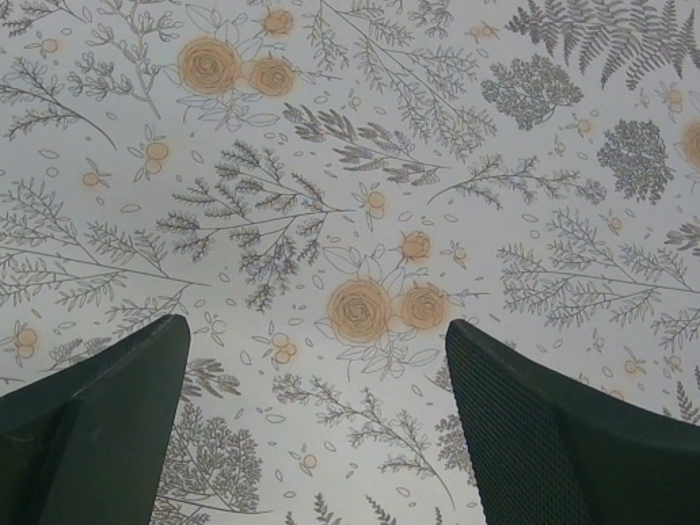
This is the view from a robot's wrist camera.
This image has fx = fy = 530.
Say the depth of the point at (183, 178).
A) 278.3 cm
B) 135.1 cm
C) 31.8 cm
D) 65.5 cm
C
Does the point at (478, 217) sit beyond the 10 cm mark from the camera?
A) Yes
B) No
A
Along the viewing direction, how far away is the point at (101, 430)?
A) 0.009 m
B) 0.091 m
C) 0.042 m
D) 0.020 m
B
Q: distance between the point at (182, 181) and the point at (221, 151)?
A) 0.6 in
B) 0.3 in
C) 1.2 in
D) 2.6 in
C
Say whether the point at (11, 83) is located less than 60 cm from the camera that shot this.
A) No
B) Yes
B
